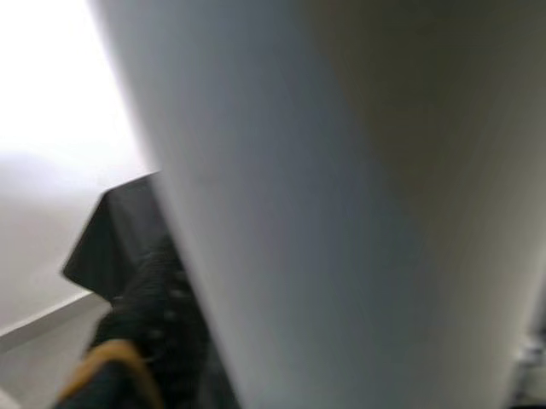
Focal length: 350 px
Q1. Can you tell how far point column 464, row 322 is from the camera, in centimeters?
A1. 6.8 cm.

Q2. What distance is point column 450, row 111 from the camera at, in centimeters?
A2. 4.4 cm.

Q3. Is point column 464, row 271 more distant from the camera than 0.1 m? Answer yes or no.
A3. No.

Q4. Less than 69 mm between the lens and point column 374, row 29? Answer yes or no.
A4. Yes.

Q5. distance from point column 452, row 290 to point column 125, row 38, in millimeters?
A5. 81 mm.

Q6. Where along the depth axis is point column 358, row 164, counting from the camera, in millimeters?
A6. 48 mm.

